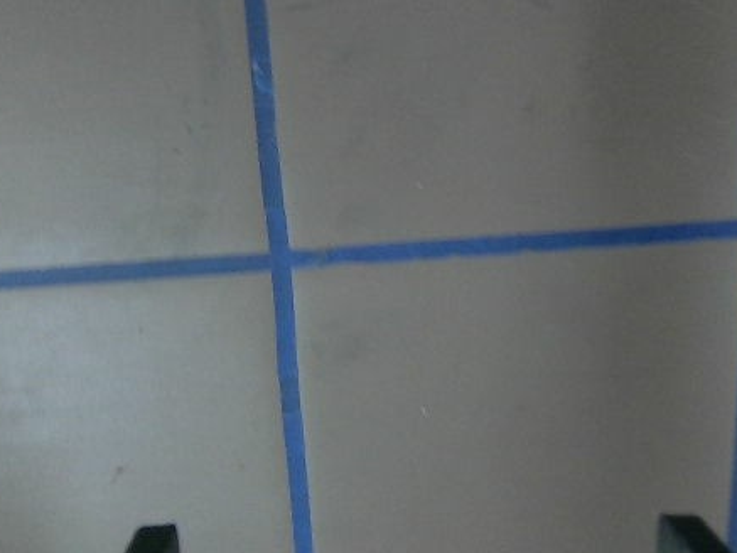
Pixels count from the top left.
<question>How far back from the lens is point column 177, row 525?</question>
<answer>0.429 metres</answer>
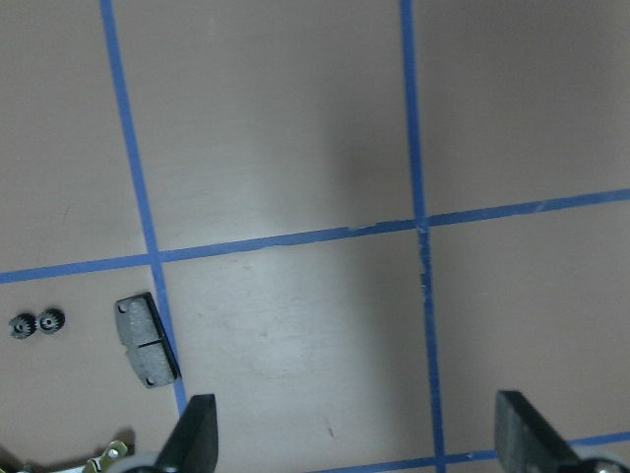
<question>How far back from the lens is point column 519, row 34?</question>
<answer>0.374 metres</answer>
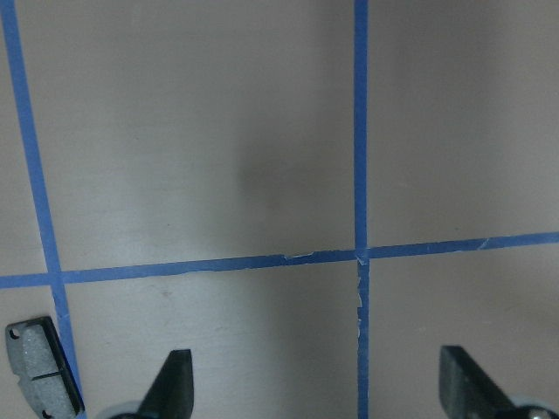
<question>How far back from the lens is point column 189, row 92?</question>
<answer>0.292 metres</answer>
